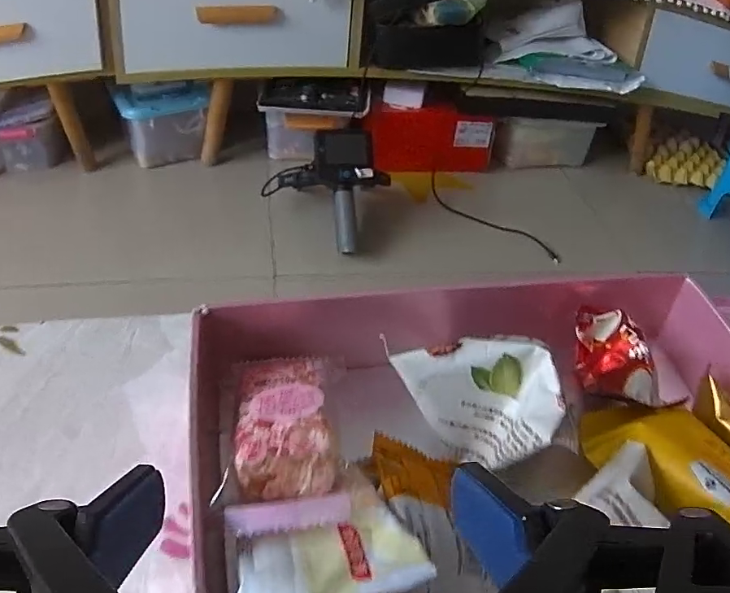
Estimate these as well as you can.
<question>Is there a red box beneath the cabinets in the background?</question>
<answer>Yes, there is.</answer>
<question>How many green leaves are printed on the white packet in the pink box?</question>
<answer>Two leaves.</answer>
<question>How far into the scene is pixel (581, 318), counting from the camera?</question>
<answer>About 10.9 inches from the camera.</answer>
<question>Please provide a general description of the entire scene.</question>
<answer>An open pink box holding assorted wrapped packets stands in the foreground on a pale surface with pink markings. Behind it is a tiled floor with a dark handheld device and a cable lying on it. Pale cabinets with wooden handles and legs line the background, with various storage containers kept underneath.</answer>
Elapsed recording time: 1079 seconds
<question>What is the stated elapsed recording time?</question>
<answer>1079 seconds</answer>
<question>the depth at pixel (487, 324)?</question>
<answer>About 11.1 inches from the camera.</answer>
<question>Please identify which of pixel (487, 444) and the pink box located at (473, 307) is nearest the camera.</question>
<answer>Pixel (487, 444) is nearer.</answer>
